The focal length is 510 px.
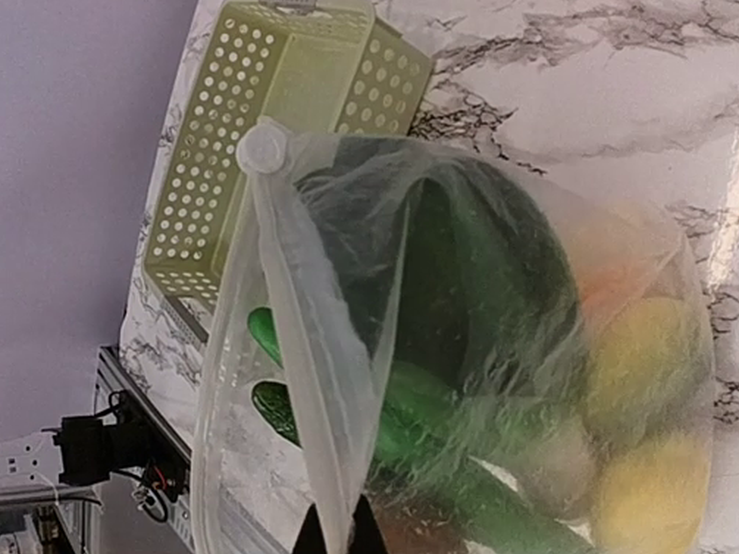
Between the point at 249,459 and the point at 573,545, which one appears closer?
the point at 573,545

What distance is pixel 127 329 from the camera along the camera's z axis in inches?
27.17

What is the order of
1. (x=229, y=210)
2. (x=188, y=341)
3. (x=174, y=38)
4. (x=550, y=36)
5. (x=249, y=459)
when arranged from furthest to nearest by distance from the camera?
(x=174, y=38)
(x=188, y=341)
(x=229, y=210)
(x=249, y=459)
(x=550, y=36)

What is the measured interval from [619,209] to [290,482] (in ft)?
1.182

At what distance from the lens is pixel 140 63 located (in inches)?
26.24

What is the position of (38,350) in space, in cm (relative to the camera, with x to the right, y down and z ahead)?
(-51.9, 12.0, 67.7)

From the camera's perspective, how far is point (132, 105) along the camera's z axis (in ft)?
2.234

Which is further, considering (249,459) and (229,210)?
(229,210)

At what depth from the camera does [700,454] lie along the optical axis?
8.40 inches

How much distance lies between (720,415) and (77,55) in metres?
0.810

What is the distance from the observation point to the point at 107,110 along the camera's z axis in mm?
655

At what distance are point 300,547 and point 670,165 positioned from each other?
278 millimetres

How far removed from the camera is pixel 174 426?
1.928ft

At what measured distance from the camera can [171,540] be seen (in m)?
0.590

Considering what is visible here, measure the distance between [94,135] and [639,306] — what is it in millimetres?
718

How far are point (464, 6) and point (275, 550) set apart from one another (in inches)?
20.12

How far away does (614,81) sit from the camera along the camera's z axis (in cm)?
27.3

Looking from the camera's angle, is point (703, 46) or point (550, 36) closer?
point (703, 46)

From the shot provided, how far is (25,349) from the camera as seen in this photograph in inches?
25.92

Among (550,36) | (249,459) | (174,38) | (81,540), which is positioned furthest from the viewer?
(81,540)

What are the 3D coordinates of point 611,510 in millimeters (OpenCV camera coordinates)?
(120, 113, 211)

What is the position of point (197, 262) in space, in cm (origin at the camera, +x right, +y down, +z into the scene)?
(-18.3, -1.5, 52.1)

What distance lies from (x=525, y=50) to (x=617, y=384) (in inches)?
8.76
